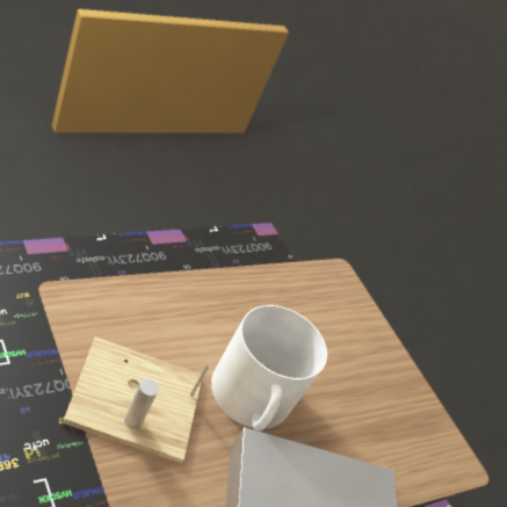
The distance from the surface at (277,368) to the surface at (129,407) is 20.9 centimetres.
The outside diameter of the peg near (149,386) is 2.0 centimetres.
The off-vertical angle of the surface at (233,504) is 1°.
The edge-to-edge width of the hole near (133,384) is 1.3 centimetres.
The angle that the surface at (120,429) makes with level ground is 2°.
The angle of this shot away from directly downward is 51°.
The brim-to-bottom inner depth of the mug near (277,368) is 9.3 centimetres.
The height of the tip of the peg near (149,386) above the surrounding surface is 6.2 centimetres.
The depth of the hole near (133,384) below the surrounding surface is 0.5 centimetres.
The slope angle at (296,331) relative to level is 90°.
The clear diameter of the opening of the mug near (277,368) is 9.5 centimetres.
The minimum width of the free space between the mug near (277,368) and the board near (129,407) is 1.3 centimetres.
